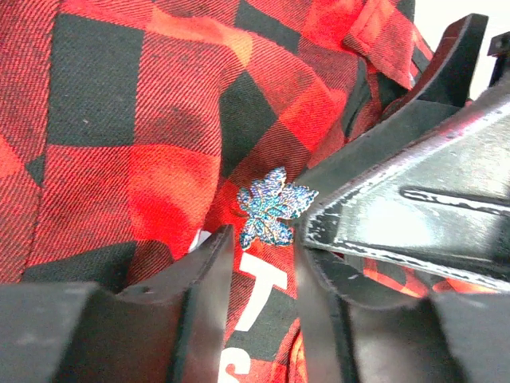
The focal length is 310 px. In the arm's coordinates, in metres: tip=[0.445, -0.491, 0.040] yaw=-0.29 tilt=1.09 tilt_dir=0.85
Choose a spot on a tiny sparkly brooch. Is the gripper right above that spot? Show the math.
Tiny sparkly brooch: at (272, 199)
Going straight down, the gripper lands at: (261, 232)
Error right in the picture ≈ 0.002 m
Error up in the picture ≈ 0.015 m
Picture right, in the arm's axes = (cos(yaw), sin(yaw)) = (cos(-0.29), sin(-0.29)) = (0.958, -0.286)
Picture up, in the arm's axes = (-sin(yaw), cos(yaw)) = (0.286, 0.958)
Move = error right × picture right + error up × picture up = 0.002 × (0.958, -0.286) + 0.015 × (0.286, 0.958) = (0.006, 0.014) m
New position = tip + move = (0.445, -0.491) + (0.006, 0.014) = (0.451, -0.477) m
Distance to move = √(0.006² + 0.014²) = 0.015 m
Lined up (within 0.02 m)? 0.015 < 0.02, so yes
